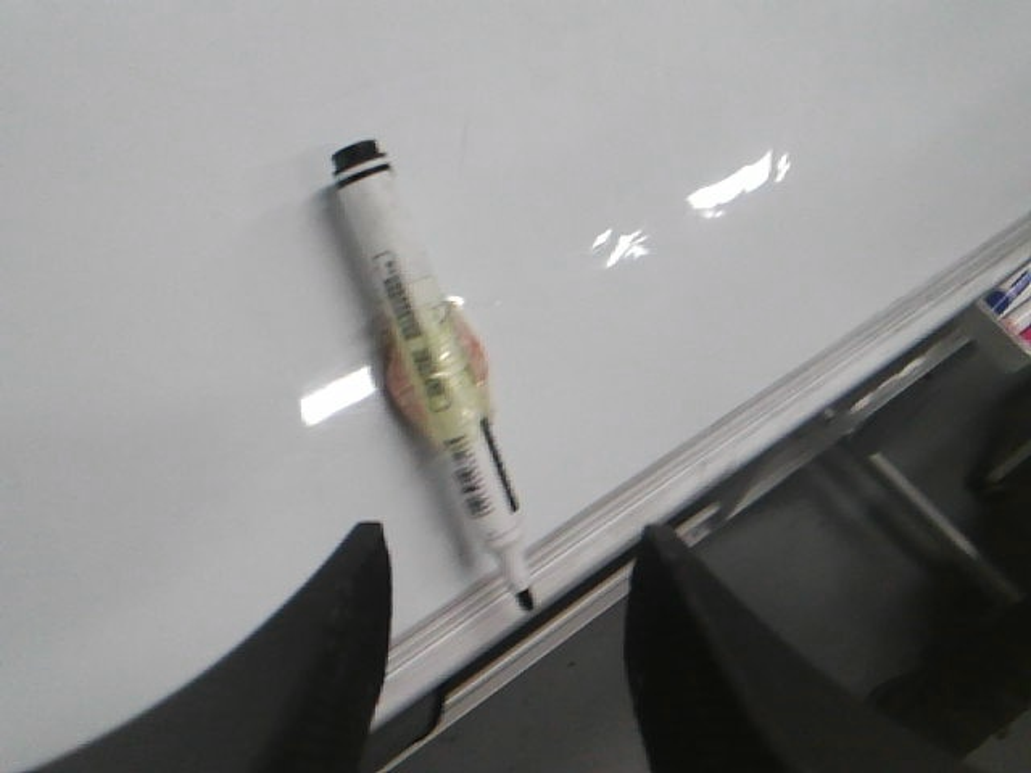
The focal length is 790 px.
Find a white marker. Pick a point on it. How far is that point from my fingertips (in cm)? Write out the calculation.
Where the fingertips would meet: pixel (513, 580), depth ≈ 11.6 cm
White marker: pixel (421, 313), depth ≈ 21.8 cm
Forward = object depth − fingertip depth = 21.8 − 11.6 = 10.2 cm
Right of the fingertips ≈ -2.6 cm
Down from the fingertips ≈ -4.4 cm
Straight-line distance = √(forward² + right² + down²) = √(10.2² + (-2.6)² + (-4.4)²) = 11.4 cm
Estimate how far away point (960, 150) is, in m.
0.353
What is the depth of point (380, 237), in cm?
21.9
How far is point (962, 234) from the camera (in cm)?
35.7
